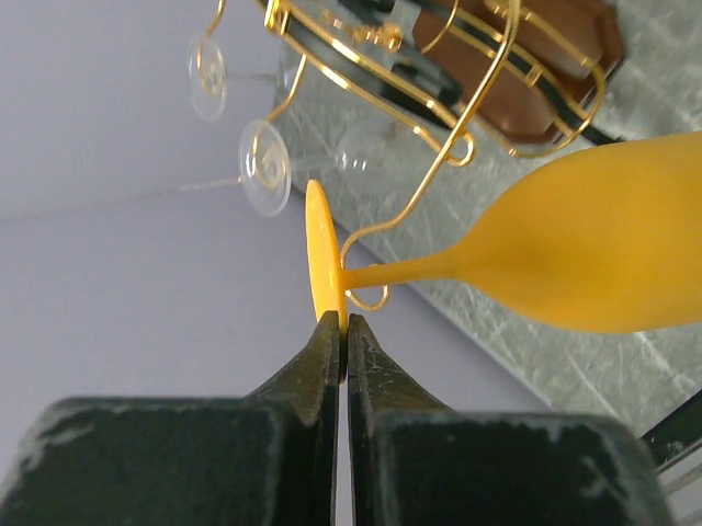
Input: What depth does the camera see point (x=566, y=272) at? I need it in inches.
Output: 5.8 inches
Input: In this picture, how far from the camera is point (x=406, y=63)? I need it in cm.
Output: 26.6 centimetres
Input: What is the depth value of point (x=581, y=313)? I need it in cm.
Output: 16.0 centimetres
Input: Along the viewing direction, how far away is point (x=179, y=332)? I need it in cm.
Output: 49.6 centimetres
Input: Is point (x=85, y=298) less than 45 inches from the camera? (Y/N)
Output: Y
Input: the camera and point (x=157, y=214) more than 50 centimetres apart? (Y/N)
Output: Y
